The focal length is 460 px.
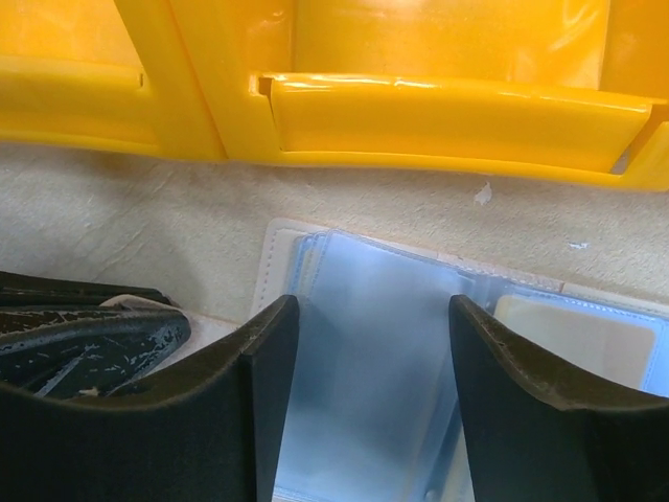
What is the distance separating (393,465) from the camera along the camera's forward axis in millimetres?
164

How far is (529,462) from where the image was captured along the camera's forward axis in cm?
7.0

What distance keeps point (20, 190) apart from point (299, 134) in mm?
113

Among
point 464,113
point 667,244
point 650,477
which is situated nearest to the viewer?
point 650,477

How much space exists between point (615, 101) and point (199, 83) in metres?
0.095

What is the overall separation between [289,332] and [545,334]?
0.089m

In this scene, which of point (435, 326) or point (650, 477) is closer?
point (650, 477)

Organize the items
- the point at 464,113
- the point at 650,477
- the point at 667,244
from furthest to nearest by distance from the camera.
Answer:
1. the point at 667,244
2. the point at 464,113
3. the point at 650,477

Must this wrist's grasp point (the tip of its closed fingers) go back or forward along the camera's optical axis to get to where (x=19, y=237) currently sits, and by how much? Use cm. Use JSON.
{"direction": "forward", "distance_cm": 2.2}

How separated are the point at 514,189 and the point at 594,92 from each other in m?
0.049

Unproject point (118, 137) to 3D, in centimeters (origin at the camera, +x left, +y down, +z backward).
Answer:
(5.7, -3.0, -12.6)

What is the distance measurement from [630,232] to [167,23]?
5.81 inches

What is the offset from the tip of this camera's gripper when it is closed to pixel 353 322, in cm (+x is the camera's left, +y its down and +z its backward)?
(0.6, 0.7, -1.1)

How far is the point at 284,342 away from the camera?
5.05 inches

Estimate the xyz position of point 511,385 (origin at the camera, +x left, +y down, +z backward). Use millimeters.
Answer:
(-32, 25, -80)

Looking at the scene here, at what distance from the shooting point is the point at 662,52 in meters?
0.105

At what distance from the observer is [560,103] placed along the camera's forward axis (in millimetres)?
101

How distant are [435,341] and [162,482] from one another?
11.1 cm

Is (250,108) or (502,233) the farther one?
(502,233)

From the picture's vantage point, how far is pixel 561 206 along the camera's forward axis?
146mm

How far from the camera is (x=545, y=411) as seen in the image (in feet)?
0.208

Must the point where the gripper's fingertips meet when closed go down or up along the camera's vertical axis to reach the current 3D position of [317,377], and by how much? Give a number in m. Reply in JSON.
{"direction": "down", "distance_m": 0.027}

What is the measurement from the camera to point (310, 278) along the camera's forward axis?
16.0 centimetres

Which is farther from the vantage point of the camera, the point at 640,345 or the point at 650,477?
the point at 640,345

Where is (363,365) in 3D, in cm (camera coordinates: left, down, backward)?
(-1.0, 4.1, -16.1)

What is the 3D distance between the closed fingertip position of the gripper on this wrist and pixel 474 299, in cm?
3.6

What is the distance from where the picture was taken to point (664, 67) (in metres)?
0.104
